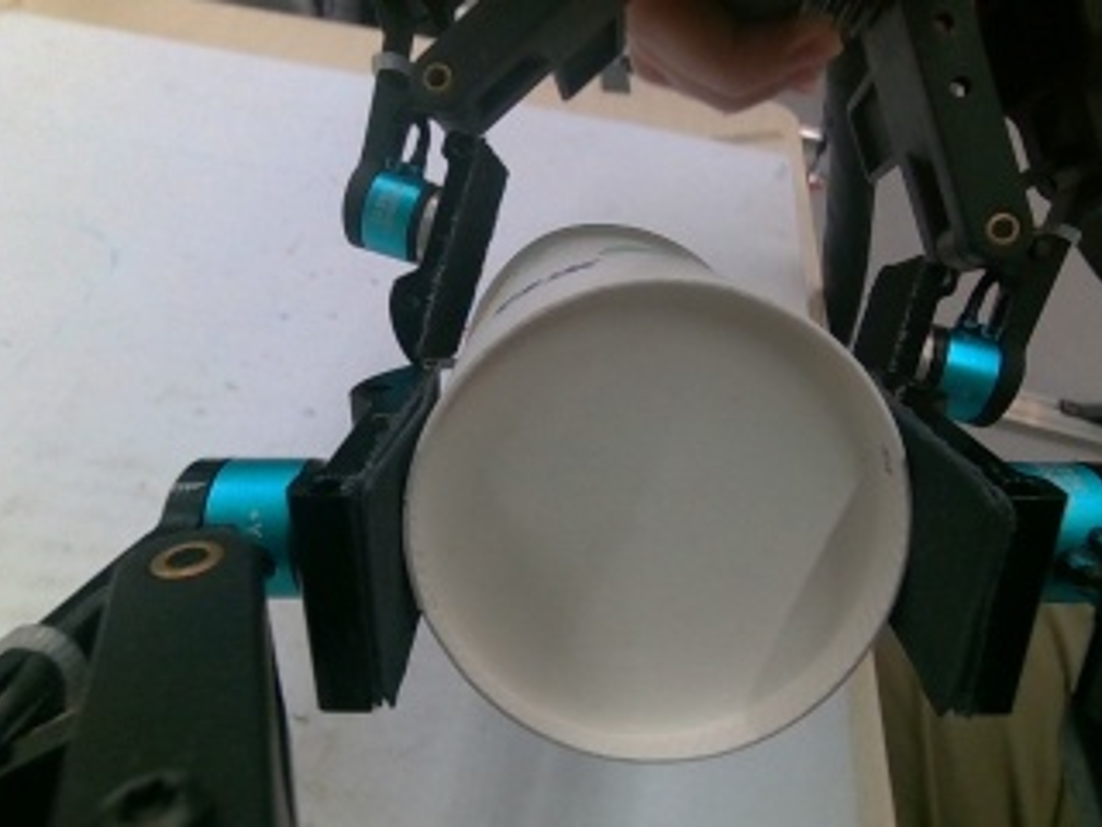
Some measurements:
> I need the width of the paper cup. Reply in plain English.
For the paper cup, the width is 0.056 m.
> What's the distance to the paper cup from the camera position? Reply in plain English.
The range from the camera to the paper cup is 0.083 m.
